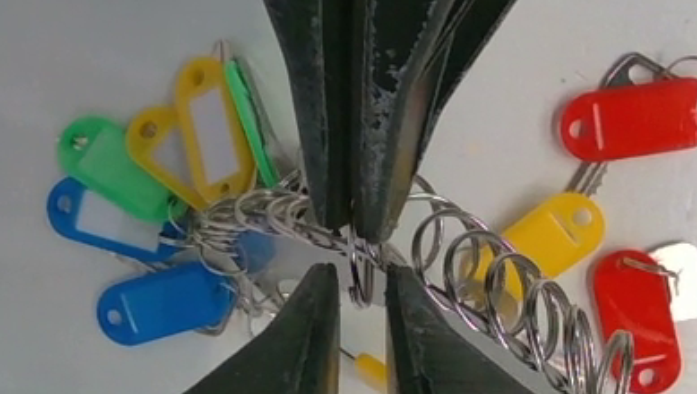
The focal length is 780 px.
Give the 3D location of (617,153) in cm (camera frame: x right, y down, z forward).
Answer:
(8.4, -1.4, 23.9)

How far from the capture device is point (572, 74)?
0.796 feet

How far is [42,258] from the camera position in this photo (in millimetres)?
273

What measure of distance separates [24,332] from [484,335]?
16.2 cm

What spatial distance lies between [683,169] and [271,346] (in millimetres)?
183

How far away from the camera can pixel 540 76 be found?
244mm

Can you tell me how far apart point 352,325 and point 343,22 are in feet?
0.53

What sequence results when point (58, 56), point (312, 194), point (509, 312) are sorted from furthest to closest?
point (58, 56) → point (509, 312) → point (312, 194)

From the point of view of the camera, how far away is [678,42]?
237 mm

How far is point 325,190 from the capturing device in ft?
0.45

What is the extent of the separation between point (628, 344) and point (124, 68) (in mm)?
188

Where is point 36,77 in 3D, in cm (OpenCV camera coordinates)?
(-10.6, -4.1, 26.6)

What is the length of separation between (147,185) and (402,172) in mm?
142

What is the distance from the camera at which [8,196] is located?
10.71 inches

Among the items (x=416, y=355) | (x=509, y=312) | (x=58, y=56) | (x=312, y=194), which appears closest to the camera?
(x=416, y=355)

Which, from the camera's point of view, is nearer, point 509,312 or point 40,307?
point 509,312

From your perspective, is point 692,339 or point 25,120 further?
point 25,120

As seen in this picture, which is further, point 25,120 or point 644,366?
point 25,120

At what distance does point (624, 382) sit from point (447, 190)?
0.08 metres

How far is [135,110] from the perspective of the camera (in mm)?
263

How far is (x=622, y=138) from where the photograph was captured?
9.35 inches

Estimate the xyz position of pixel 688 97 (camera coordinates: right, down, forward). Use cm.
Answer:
(10.4, -3.0, 23.2)

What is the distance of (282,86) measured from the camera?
256mm
